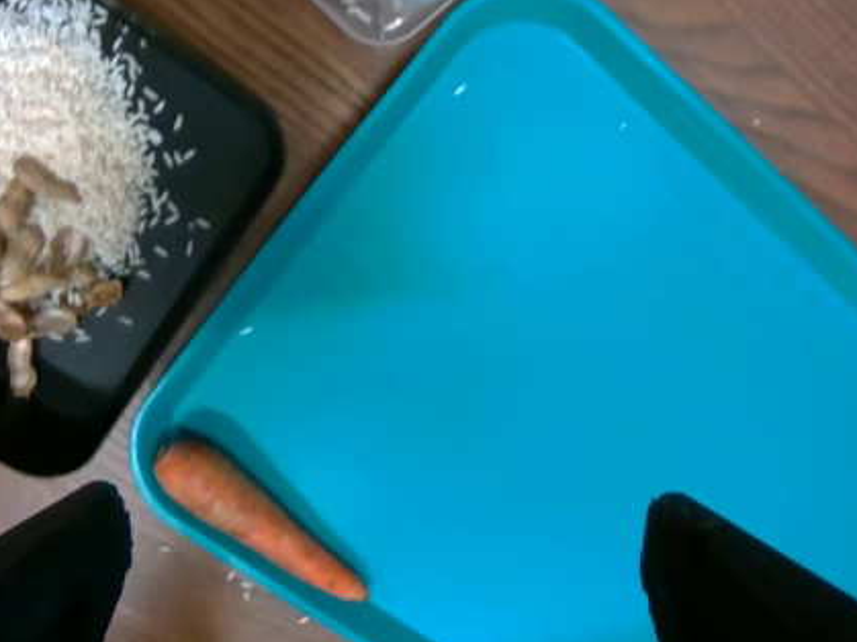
Operator: How far are you from the teal tray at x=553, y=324? Measure from the fingertips.
Robot: Roughly 23.5 cm.
Operator: tool tip to the carrot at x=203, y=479, distance please
Robot: Distance is 22.1 cm.
